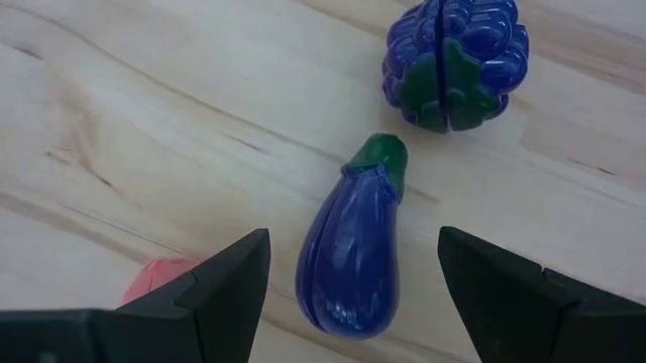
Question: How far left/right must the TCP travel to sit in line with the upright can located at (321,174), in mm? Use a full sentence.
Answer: I'd need a view that shows the upright can, and this one doesn't.

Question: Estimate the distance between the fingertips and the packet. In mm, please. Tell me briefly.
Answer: I don't see any packet in this image.

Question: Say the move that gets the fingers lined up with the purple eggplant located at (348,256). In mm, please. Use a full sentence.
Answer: For a straight-on approach to the purple eggplant located at (348,256), shift the end effector 3 mm left and 2 mm down.

